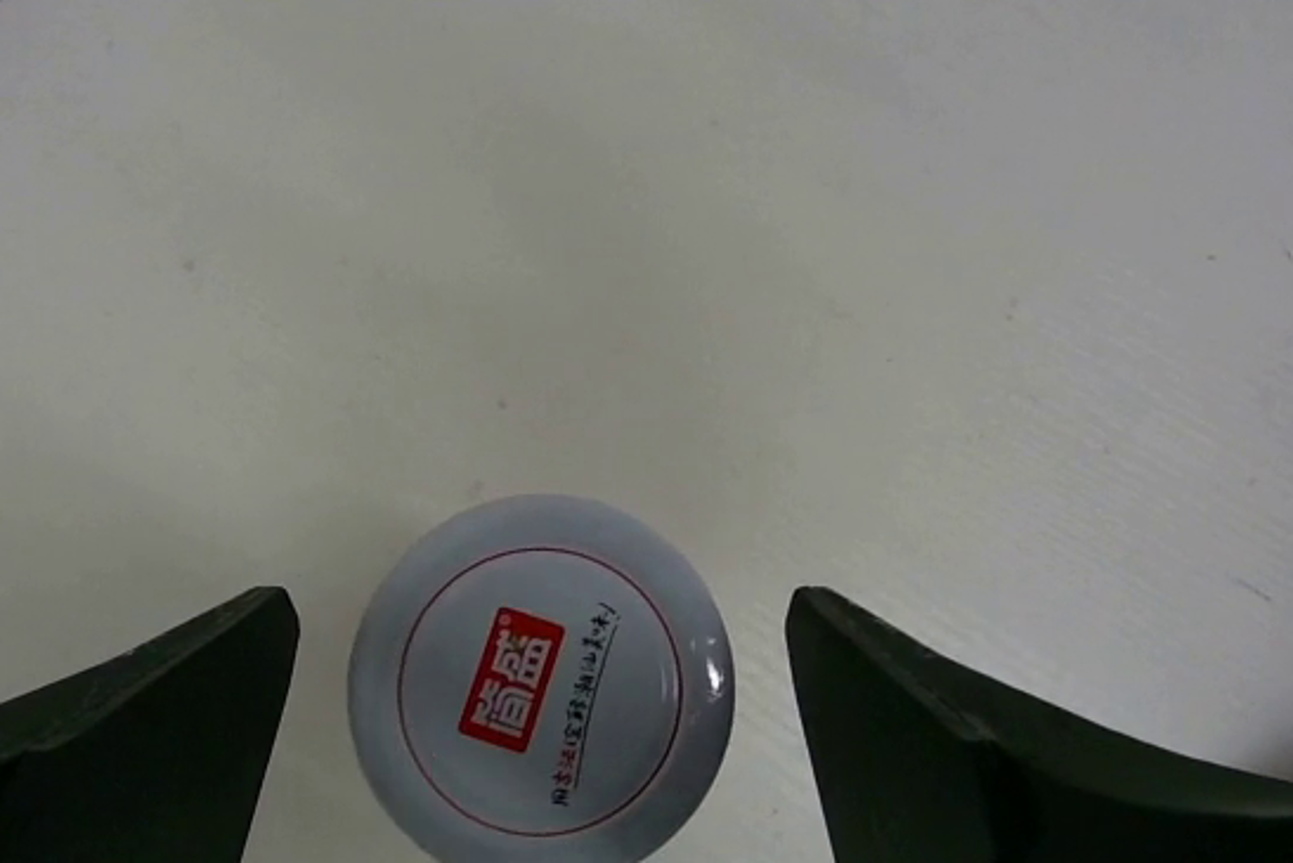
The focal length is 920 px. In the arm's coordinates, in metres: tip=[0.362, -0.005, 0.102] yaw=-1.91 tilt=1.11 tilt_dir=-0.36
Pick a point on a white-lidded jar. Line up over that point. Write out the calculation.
White-lidded jar: pixel (537, 719)
Spot straight below the gripper: (537, 609)
Gap right in the image ≈ 0.000 m
Gap up in the image ≈ -0.017 m
Image right, in the arm's axes = (cos(yaw), sin(yaw)) = (cos(-1.91), sin(-1.91)) = (-0.333, -0.943)
Image up, in the arm's axes = (-sin(yaw), cos(yaw)) = (0.943, -0.333)
Move = gap right × image right + gap up × image up = 0.000 × (-0.333, -0.943) + (-0.017) × (0.943, -0.333) = (-0.016, 0.006) m
Goal = tip + move = (0.362, -0.005) + (-0.016, 0.006) = (0.346, 0.001) m
Distance to move = √((-0.016)² + 0.006²) = 0.017 m
Lined up already (within 0.02 m)? 0.017 < 0.02, so yes
